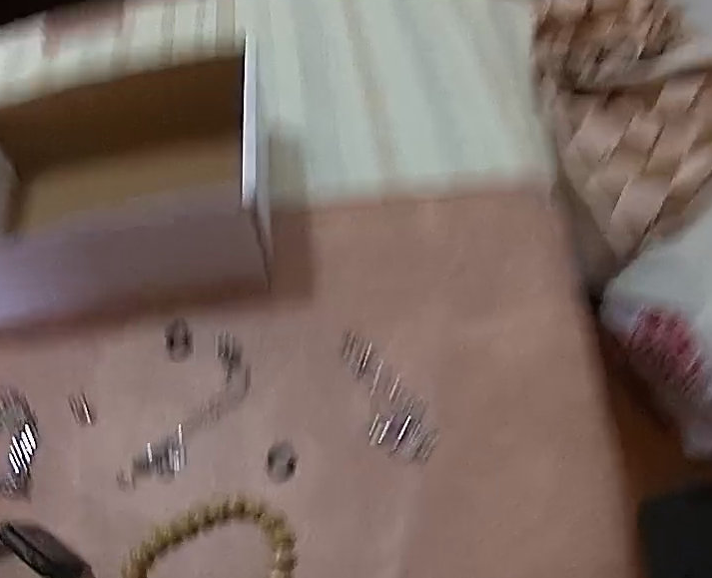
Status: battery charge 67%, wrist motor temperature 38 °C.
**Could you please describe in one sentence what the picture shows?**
The blurred picture shows an open box on a pinkish surface, with a beaded loop and several small, shiny items lying in front of it.

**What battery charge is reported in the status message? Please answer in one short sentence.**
The reported battery charge is 67%.

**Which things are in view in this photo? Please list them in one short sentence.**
An open box, a yellowish beaded loop, several small shiny items, pale fabric and dark objects at the edges are in view.

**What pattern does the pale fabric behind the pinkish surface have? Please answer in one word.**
Striped

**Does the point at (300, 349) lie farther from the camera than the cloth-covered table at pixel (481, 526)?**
yes

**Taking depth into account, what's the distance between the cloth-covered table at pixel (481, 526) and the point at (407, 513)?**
The actual distance between the cloth-covered table at pixel (481, 526) and the point at (407, 513) is close to 34 mm.

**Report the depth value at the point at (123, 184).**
The point at (123, 184) lies at roughly 355 mm from the camera.

